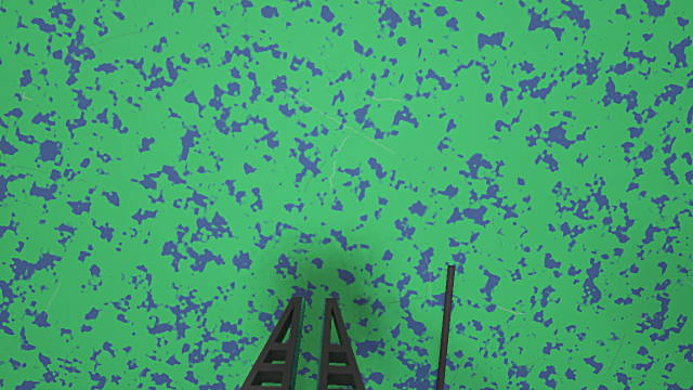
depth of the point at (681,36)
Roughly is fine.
14 centimetres.
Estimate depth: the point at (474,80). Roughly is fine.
14 centimetres.
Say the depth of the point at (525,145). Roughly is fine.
14 centimetres.
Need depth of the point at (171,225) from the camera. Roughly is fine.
14 centimetres.
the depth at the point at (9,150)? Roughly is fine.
14 centimetres.
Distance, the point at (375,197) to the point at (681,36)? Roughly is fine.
14 centimetres.
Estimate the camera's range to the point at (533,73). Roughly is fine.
14 centimetres.
